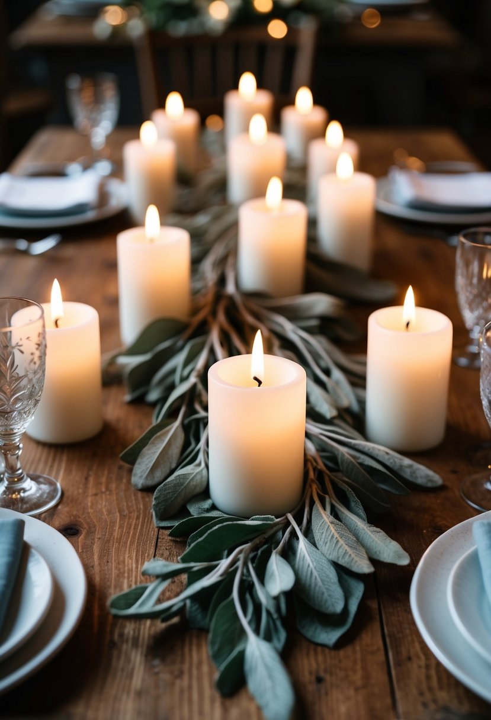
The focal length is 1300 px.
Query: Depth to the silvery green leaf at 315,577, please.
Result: 905 mm
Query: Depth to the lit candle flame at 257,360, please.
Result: 990 mm
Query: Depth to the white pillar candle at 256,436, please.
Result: 973 mm
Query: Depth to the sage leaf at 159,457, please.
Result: 1048 mm
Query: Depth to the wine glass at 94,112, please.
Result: 1958 mm
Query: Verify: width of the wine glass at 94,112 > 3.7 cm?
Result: yes
